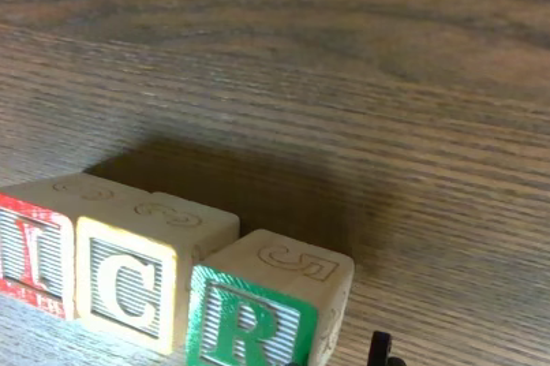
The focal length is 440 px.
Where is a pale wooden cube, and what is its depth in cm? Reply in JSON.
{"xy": [36, 208], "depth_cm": 11.0}
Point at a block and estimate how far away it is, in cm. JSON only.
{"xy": [272, 283], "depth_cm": 9.7}
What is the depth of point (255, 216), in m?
0.124
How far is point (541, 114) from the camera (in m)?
0.094
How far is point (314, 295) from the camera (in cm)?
9.6
